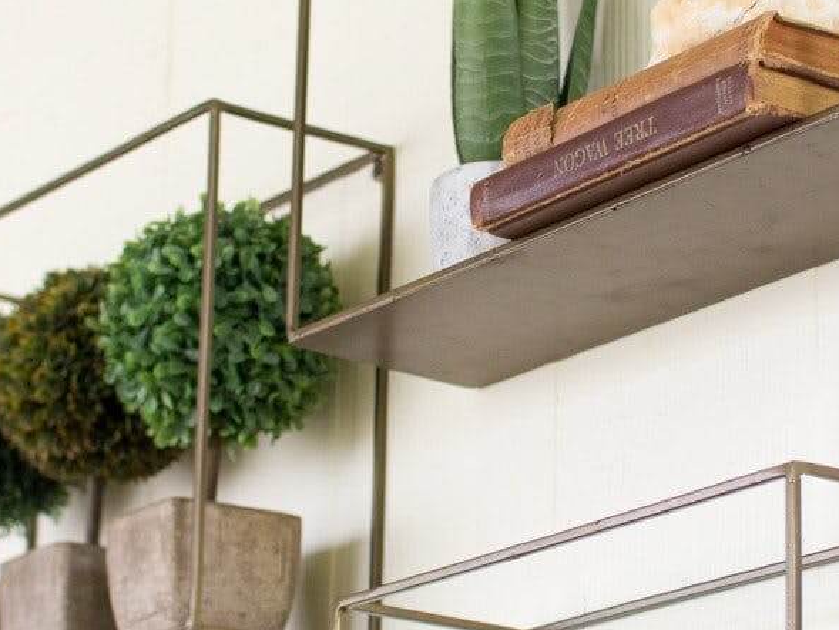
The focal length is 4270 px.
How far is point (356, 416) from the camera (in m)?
2.55
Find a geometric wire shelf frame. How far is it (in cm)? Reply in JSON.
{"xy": [791, 166], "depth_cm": 208.9}
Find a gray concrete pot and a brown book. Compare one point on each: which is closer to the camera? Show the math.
Gray concrete pot: at (227, 579), depth ≈ 244.0 cm
Brown book: at (747, 53), depth ≈ 205.6 cm
Depths: 205.6 < 244.0
Answer: brown book
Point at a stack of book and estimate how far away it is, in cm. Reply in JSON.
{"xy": [691, 117], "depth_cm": 207.7}
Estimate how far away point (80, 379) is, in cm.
258.3
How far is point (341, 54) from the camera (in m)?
2.66
